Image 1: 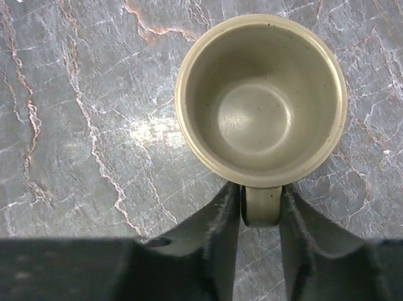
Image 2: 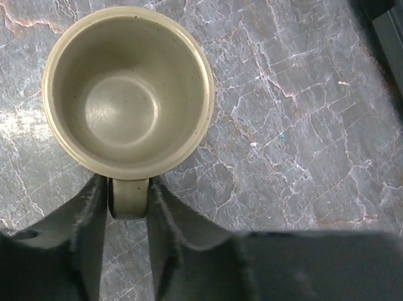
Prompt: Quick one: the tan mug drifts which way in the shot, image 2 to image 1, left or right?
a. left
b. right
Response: b

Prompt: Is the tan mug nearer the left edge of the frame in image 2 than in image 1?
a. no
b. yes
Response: b

